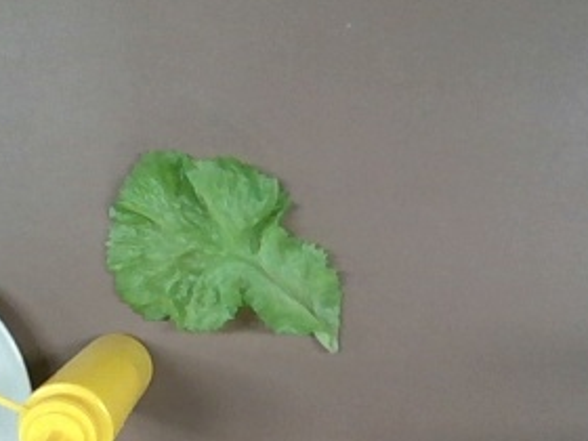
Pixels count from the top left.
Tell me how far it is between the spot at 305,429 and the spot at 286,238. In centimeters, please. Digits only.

12.9

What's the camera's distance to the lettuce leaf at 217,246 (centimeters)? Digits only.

52.4

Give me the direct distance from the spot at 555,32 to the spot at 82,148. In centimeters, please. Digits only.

30.8

